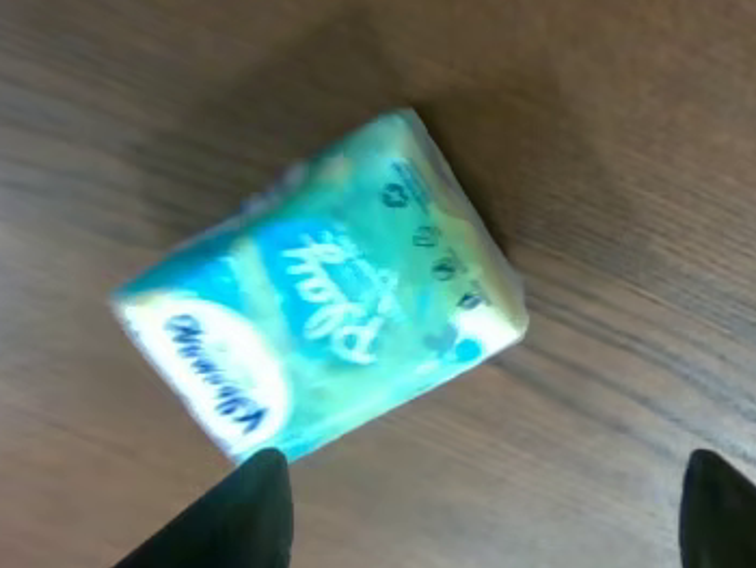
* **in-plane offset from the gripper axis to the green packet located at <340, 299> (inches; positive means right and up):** -1, +0
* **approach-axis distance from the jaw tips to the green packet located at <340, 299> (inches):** 2
